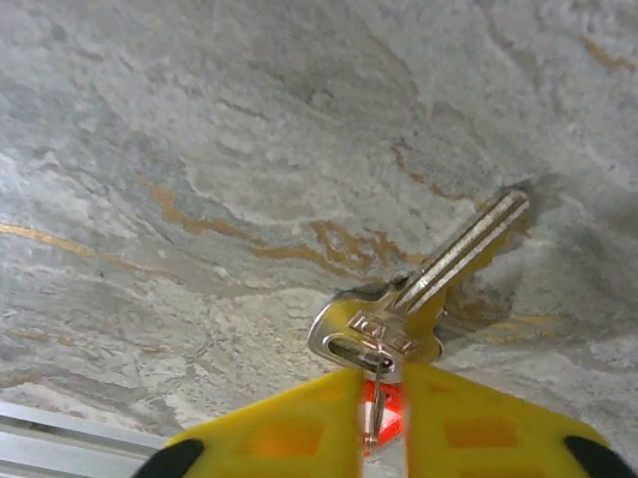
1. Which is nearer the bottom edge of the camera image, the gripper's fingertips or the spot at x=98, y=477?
The spot at x=98, y=477.
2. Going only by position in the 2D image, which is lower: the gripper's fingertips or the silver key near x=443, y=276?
The gripper's fingertips.
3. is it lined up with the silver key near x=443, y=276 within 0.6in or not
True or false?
False.
